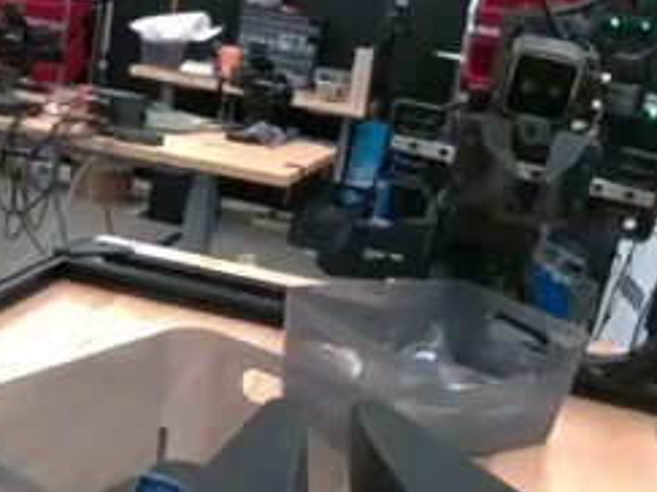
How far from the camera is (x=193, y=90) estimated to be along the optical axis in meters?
3.858

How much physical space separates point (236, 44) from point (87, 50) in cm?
83.0

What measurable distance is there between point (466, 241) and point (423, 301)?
64 millimetres

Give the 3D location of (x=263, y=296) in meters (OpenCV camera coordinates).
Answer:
(-0.063, 0.048, 0.825)

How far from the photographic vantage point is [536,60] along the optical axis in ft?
1.953

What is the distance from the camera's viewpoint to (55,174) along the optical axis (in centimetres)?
331.3

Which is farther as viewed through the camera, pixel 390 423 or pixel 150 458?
pixel 150 458

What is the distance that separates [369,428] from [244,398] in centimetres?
40.5

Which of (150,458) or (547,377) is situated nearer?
(150,458)

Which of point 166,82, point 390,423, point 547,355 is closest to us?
point 390,423

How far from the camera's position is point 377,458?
0.088m

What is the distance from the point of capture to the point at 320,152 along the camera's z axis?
96.39 inches

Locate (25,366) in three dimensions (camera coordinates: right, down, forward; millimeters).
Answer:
(-215, 85, 599)

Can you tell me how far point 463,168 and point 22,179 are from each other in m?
3.238

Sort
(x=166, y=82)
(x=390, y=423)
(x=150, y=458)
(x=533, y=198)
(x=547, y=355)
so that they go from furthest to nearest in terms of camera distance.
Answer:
(x=166, y=82)
(x=547, y=355)
(x=533, y=198)
(x=150, y=458)
(x=390, y=423)

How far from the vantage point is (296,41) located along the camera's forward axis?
412.0 cm

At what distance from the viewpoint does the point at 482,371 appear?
27.22 inches

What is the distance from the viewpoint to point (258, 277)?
35.94 inches

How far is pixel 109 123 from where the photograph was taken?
2205 millimetres

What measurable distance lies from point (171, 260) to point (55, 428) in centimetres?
45.2

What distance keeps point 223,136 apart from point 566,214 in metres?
1.938

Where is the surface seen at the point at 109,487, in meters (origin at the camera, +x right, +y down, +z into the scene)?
(-0.119, 0.131, 0.458)

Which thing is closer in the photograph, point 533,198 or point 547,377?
point 533,198
